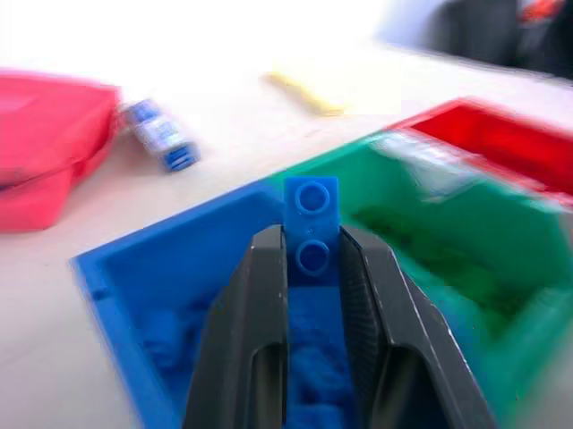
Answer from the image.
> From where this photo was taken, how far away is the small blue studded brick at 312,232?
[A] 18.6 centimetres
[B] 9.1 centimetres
B
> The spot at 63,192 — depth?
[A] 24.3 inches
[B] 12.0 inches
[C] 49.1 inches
B
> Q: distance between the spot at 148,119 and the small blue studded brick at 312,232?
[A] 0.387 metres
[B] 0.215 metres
A
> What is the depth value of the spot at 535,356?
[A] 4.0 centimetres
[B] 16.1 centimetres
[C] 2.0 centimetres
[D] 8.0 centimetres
B
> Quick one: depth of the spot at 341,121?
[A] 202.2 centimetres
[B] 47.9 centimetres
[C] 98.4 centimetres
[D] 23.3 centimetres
B
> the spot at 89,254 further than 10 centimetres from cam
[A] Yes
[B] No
A
